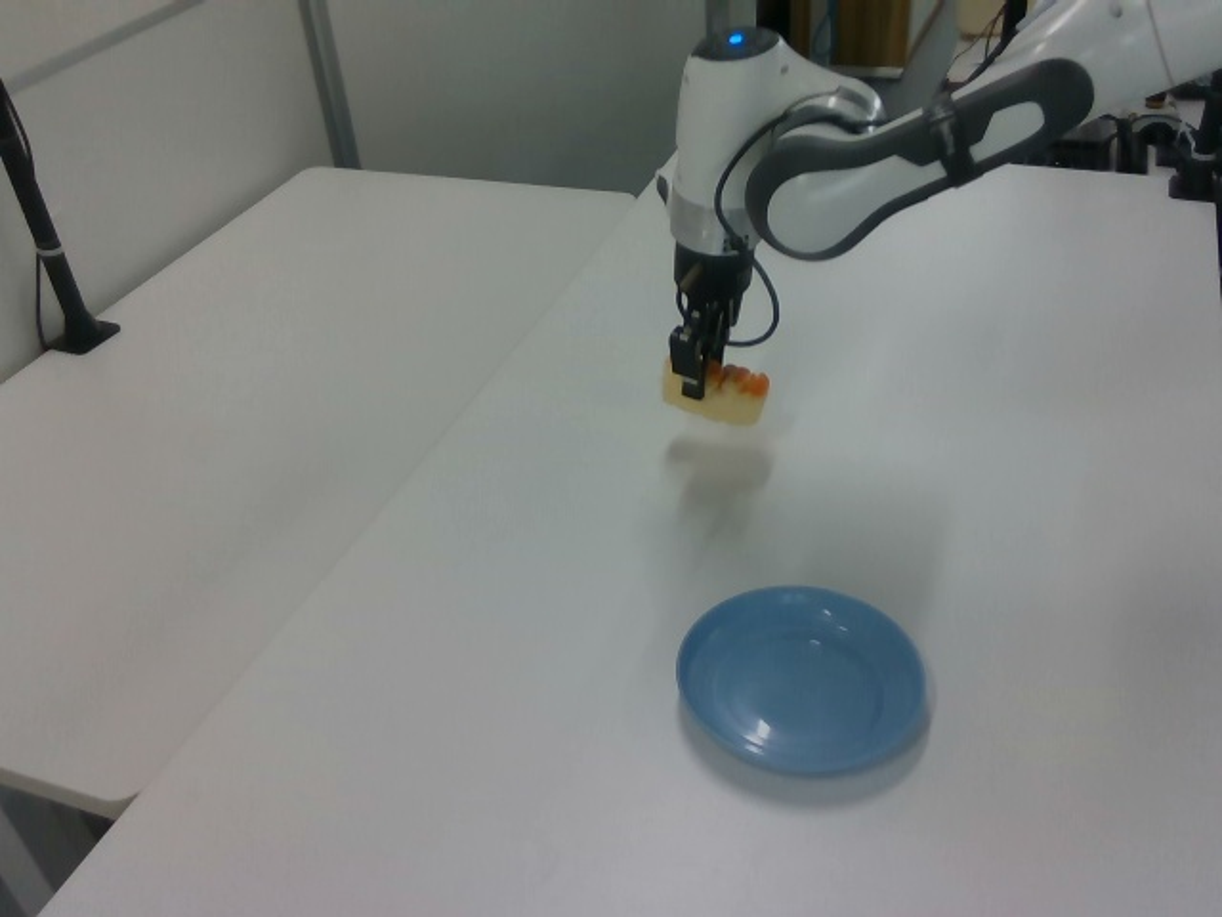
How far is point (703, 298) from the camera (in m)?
1.083
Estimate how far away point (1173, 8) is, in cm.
79.8
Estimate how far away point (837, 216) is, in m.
0.891
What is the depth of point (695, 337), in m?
1.082
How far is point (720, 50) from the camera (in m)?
0.938
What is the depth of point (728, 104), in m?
0.944
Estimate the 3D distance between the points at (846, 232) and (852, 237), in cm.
1.2
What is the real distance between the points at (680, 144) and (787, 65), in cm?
11.0
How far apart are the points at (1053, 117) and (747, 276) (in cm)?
32.3
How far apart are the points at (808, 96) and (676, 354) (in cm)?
27.0
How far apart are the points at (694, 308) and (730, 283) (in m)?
0.044
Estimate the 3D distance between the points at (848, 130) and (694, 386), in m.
0.325
